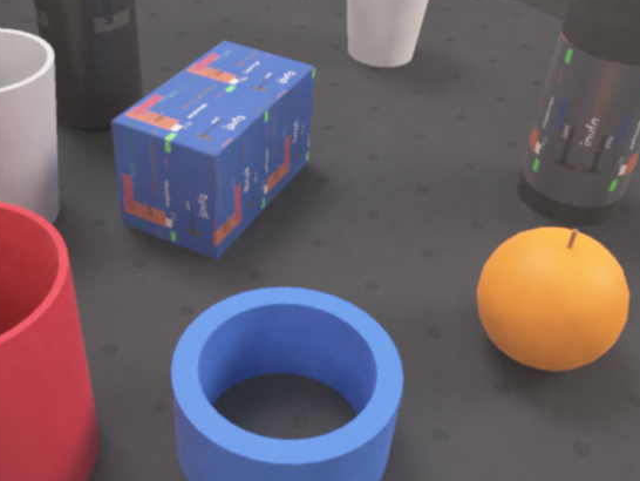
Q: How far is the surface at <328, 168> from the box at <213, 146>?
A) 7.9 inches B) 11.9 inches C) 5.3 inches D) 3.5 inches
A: C
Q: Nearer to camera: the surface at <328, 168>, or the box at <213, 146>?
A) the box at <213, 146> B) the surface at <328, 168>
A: A
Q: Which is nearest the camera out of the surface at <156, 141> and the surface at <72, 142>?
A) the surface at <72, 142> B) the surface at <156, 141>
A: B
